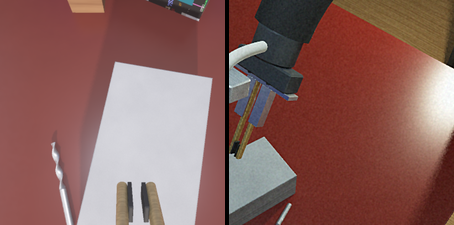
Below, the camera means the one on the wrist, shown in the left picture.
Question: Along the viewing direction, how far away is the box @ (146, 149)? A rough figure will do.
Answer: 20 cm

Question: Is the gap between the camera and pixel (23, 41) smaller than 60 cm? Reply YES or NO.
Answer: YES

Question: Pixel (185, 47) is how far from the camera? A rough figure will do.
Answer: 27 cm

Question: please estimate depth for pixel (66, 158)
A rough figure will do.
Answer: 26 cm

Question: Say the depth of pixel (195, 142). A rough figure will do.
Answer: 20 cm

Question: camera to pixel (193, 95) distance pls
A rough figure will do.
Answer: 20 cm

